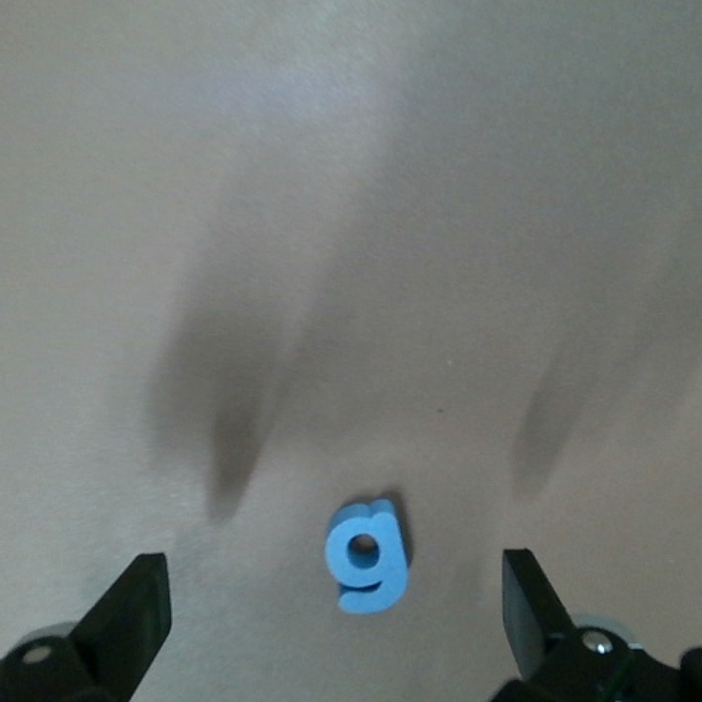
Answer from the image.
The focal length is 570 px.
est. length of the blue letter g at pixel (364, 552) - 3.5 cm
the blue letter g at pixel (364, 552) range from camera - 17.9 cm
